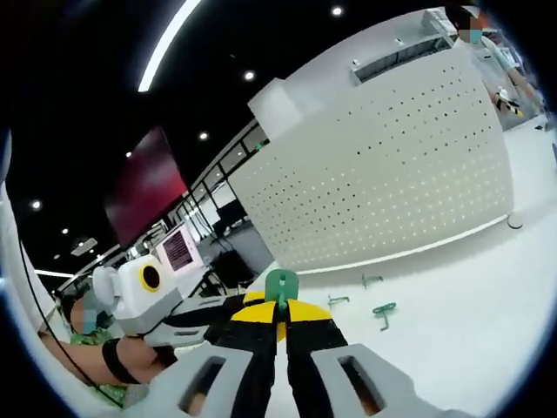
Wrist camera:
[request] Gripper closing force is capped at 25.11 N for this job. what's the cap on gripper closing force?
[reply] 25.11 N
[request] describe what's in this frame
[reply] A gripper with yellow-tipped fingers holds a green piece over a white table with more green pieces and a white perforated board, with people and a dark-ceilinged room around it.
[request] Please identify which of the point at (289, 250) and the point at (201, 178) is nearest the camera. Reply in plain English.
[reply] That would be the point at (289, 250).
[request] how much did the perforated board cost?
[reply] can't tell from a photo
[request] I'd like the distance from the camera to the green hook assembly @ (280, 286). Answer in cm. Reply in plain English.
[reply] I'd say 12.8 centimeters.
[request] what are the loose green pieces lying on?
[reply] the white tabletop
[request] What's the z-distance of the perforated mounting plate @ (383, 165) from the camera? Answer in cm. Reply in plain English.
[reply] It's about 31.1 centimeters away.
